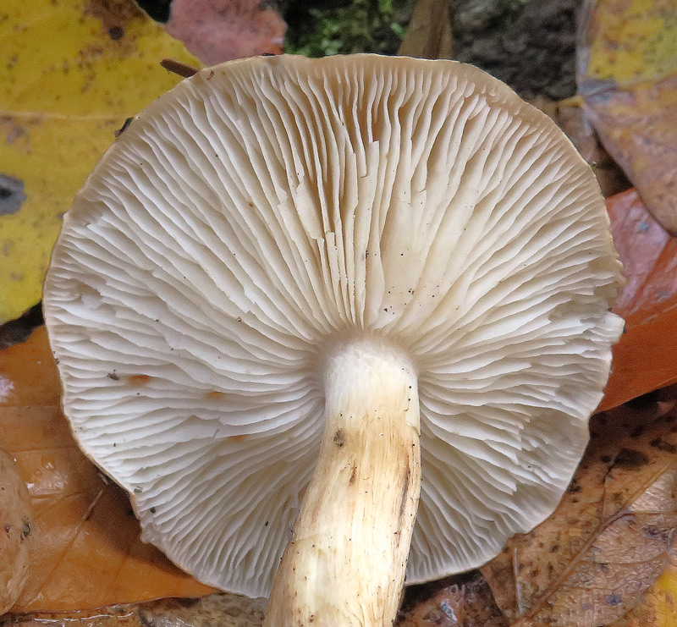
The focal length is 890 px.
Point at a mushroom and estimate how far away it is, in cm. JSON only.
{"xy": [336, 326], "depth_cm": 11.1}
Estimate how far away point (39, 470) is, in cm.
12.0
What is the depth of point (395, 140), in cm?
9.9
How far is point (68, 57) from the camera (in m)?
0.128
